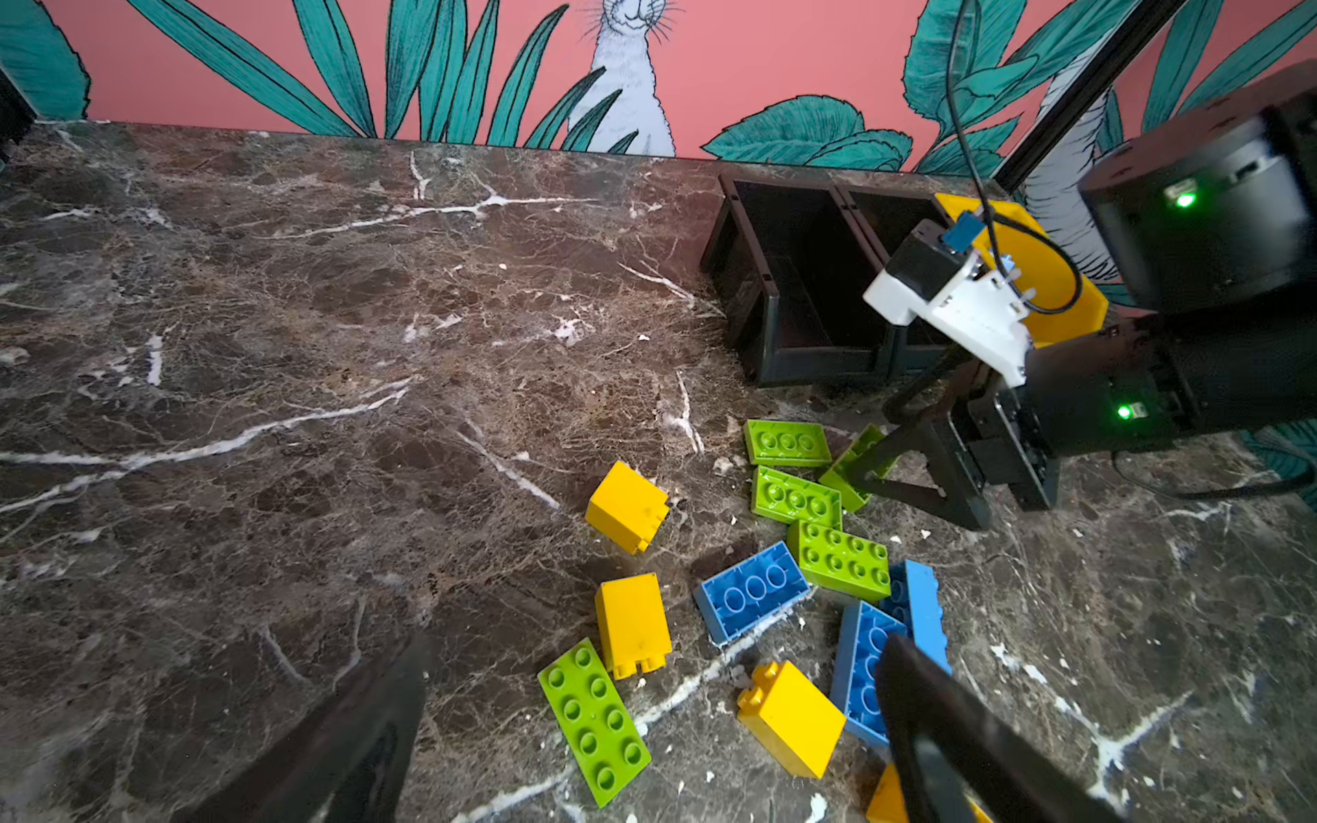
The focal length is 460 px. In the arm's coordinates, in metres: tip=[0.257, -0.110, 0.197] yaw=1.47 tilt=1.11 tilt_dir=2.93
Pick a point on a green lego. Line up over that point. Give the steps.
Green lego: pixel (592, 715)
Going straight down, the gripper lands at: (563, 722)
Offset right in the picture ≈ 0.014 m
Offset up in the picture ≈ 0.003 m
Picture right, in the arm's axes = (cos(yaw), sin(yaw)) = (cos(1.47), sin(1.47)) = (0.101, 0.995)
Picture up, in the arm's axes = (-sin(yaw), cos(yaw)) = (-0.995, 0.101)
Move = offset right × picture right + offset up × picture up = 0.014 × (0.101, 0.995) + 0.003 × (-0.995, 0.101) = (-0.002, 0.014) m
Target = tip + move = (0.257, -0.110) + (-0.002, 0.014) = (0.255, -0.096) m
Length of the move = √((-0.002)² + 0.014²) = 0.014 m
Lined up before the move (within 0.02 m)? 0.014 < 0.02, so yes
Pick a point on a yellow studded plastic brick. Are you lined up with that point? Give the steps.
Yellow studded plastic brick: pixel (793, 718)
Going straight down, the gripper lands at: (563, 722)
Offset right in the picture ≈ 0.114 m
Offset up in the picture ≈ 0.002 m
Picture right, in the arm's axes = (cos(yaw), sin(yaw)) = (cos(1.47), sin(1.47)) = (0.101, 0.995)
Picture up, in the arm's axes = (-sin(yaw), cos(yaw)) = (-0.995, 0.101)
Move = offset right × picture right + offset up × picture up = 0.114 × (0.101, 0.995) + 0.002 × (-0.995, 0.101) = (0.010, 0.114) m
Target = tip + move = (0.257, -0.110) + (0.010, 0.114) = (0.267, 0.004) m
Length of the move = √(0.010² + 0.114²) = 0.114 m
Lined up (within 0.02 m)? 0.114 ≥ 0.02, so no
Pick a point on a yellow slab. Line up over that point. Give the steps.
Yellow slab: pixel (628, 504)
Going straight down, the gripper lands at: (563, 722)
Offset right in the picture ≈ 0.027 m
Offset up in the picture ≈ 0.102 m
Picture right, in the arm's axes = (cos(yaw), sin(yaw)) = (cos(1.47), sin(1.47)) = (0.101, 0.995)
Picture up, in the arm's axes = (-sin(yaw), cos(yaw)) = (-0.995, 0.101)
Move = offset right × picture right + offset up × picture up = 0.027 × (0.101, 0.995) + 0.102 × (-0.995, 0.101) = (-0.099, 0.037) m
Target = tip + move = (0.257, -0.110) + (-0.099, 0.037) = (0.158, -0.073) m
Length of the move = √((-0.099)² + 0.037²) = 0.106 m
Lined up before the move (within 0.02 m)? 0.106 ≥ 0.02, so no
